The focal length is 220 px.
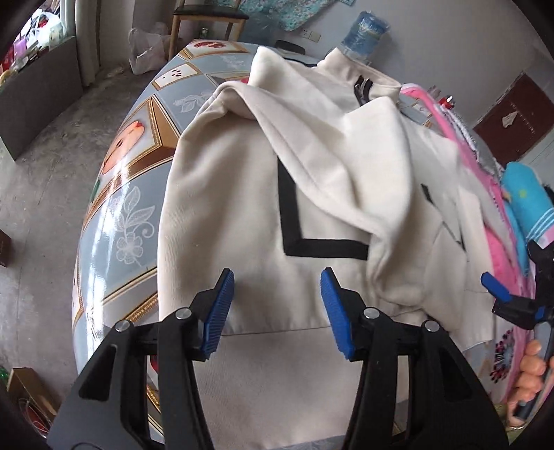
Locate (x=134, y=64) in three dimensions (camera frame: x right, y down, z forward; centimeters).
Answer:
(-83.4, -92.5, 76.0)

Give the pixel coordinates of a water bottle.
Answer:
[364, 34]

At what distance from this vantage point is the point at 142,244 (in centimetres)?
12.4

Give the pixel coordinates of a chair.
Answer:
(206, 16)

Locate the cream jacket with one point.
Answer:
[311, 193]

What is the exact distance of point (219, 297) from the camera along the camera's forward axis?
3.68 inches

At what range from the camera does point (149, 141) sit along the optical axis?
163mm

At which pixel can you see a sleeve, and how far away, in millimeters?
(311, 138), 175 millimeters

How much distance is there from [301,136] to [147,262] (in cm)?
15.6

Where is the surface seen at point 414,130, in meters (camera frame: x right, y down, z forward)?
(0.327, -0.222, 0.395)

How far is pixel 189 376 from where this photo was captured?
0.166 ft

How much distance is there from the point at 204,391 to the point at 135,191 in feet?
0.494

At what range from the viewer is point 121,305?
105 mm

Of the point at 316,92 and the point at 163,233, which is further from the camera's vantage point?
the point at 316,92

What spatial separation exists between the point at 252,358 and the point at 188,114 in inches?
8.88

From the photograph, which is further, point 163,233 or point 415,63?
point 415,63

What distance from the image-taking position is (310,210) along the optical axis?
0.548 feet

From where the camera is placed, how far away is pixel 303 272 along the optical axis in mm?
145

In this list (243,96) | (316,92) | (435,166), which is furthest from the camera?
(435,166)

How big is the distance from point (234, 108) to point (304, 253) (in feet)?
0.470

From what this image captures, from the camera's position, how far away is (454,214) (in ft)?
0.889
